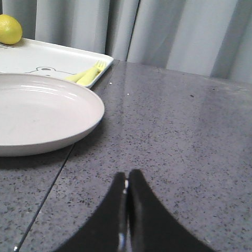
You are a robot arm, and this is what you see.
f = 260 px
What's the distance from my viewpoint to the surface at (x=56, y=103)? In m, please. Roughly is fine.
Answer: approximately 0.37 m
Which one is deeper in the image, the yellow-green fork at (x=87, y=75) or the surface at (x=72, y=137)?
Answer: the yellow-green fork at (x=87, y=75)
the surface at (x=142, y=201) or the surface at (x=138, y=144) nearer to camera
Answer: the surface at (x=142, y=201)
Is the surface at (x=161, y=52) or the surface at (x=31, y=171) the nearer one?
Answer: the surface at (x=31, y=171)
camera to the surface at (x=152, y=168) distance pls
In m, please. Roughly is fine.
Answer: approximately 0.27 m
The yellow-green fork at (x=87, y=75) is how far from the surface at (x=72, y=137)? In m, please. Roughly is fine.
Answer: approximately 0.26 m
